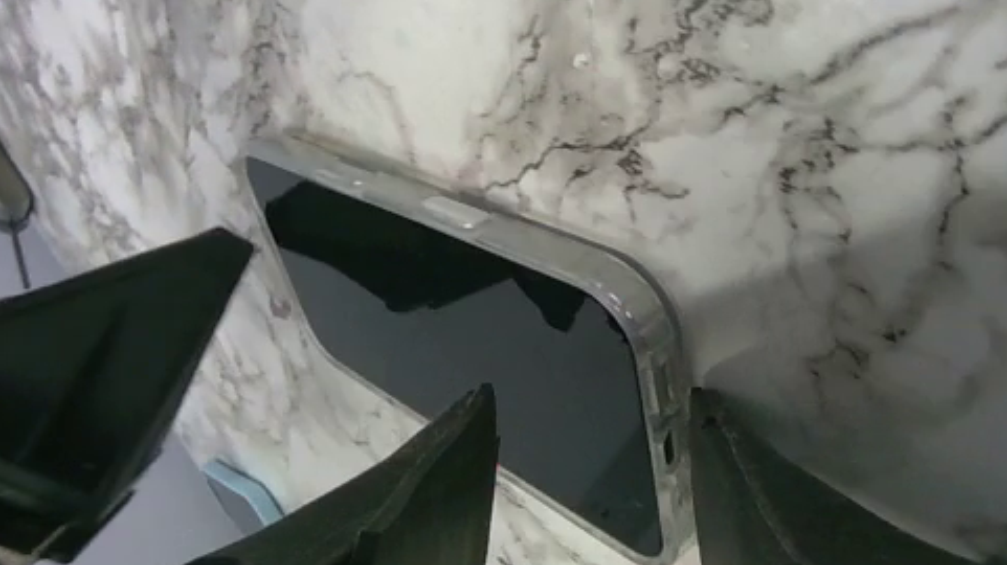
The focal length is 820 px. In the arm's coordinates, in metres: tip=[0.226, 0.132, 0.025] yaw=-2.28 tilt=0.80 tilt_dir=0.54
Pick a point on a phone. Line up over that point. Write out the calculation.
Phone: pixel (434, 294)
Where the gripper would land: (614, 392)
Error right in the picture ≈ -0.056 m
Error up in the picture ≈ -0.005 m, after correcting for the viewing angle (in raw pixels, the point is above the landing spot)
Picture right, in the arm's axes = (cos(yaw), sin(yaw)) = (cos(-2.28), sin(-2.28)) = (-0.651, -0.759)
Picture up, in the arm's axes = (-sin(yaw), cos(yaw)) = (0.759, -0.651)
Move = error right × picture right + error up × picture up = -0.056 × (-0.651, -0.759) + (-0.005) × (0.759, -0.651) = (0.033, 0.046) m
New position = tip + move = (0.226, 0.132) + (0.033, 0.046) = (0.259, 0.178) m
Length of the move = √(0.033² + 0.046²) = 0.057 m
Lined up already (within 0.02 m)? 0.057 ≥ 0.02, so no
